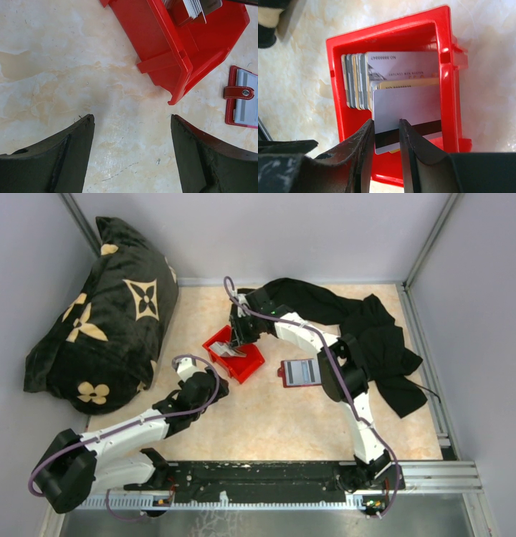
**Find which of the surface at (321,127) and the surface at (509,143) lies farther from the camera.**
surface at (321,127)

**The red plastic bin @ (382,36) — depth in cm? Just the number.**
14.5

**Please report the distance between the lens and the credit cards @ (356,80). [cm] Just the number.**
16.9

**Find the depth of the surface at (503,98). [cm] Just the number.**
16.7

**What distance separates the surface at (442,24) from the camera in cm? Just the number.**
11.4

